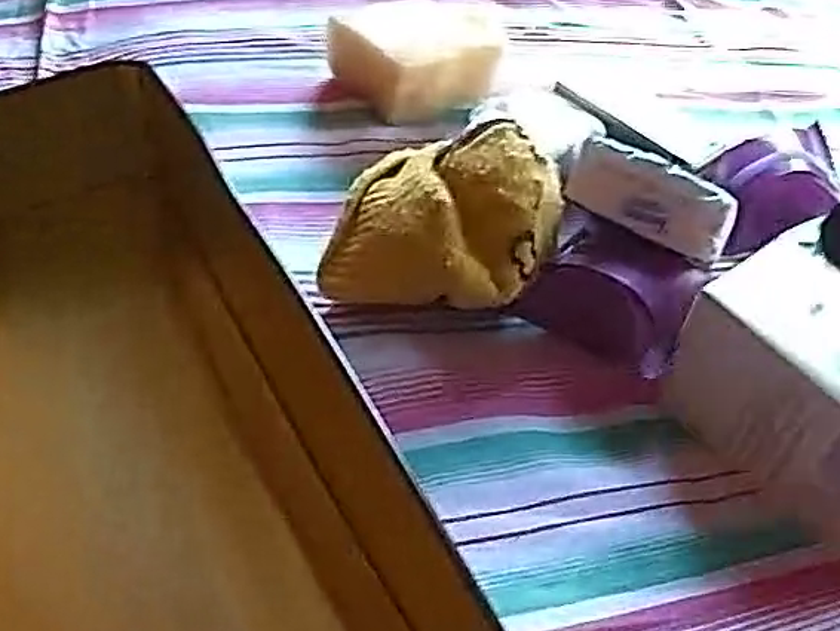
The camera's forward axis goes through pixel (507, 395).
**Question:** Provide the 3D position vector of the yellow sponge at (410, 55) in the camera's frame, axes x right, y down, z forward, in cm.
**Answer:** (-3.2, -14.8, 33.1)

